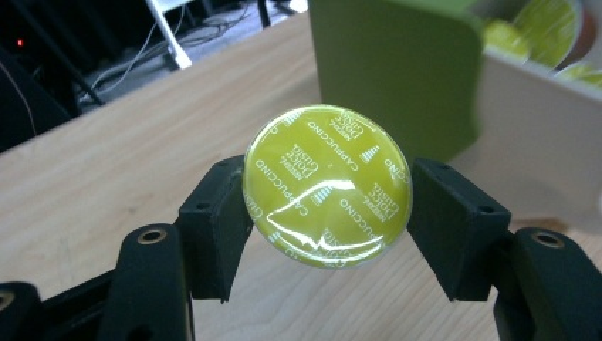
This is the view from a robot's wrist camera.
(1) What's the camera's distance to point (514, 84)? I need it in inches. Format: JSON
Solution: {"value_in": 5.7}
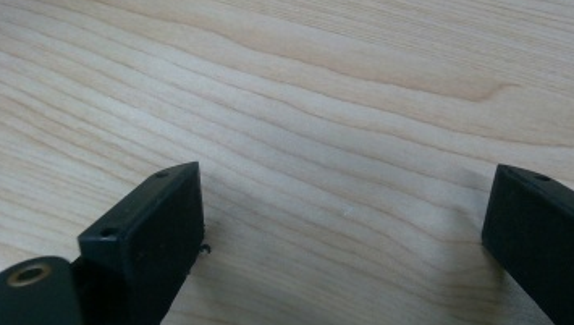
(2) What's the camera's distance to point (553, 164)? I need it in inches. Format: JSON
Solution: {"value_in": 4.2}
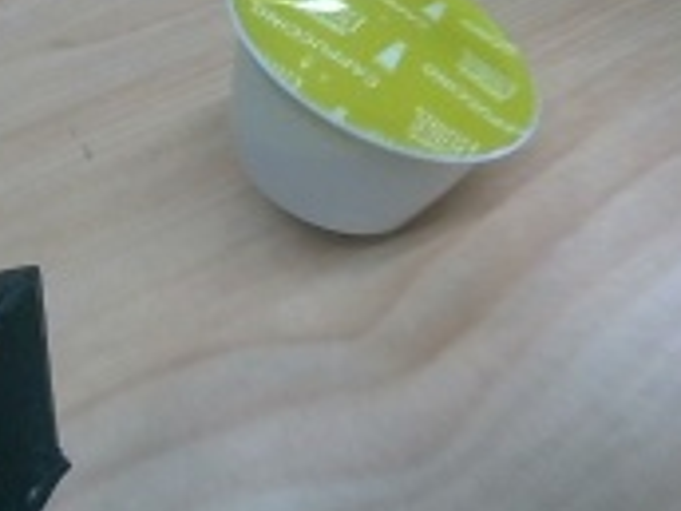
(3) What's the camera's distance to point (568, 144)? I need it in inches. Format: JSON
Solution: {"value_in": 6.5}
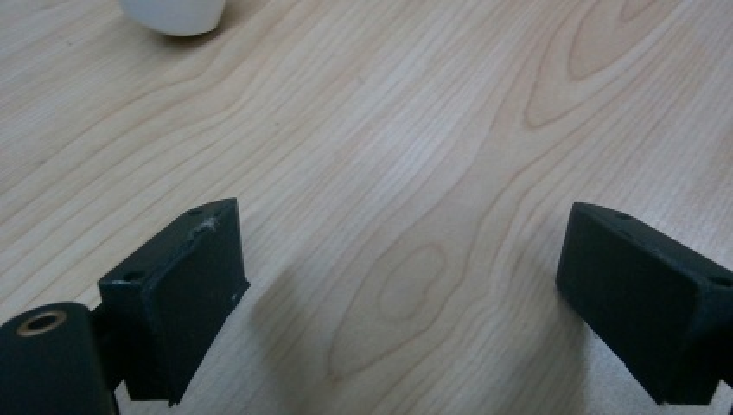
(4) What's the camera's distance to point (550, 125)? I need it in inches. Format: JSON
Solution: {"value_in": 5.0}
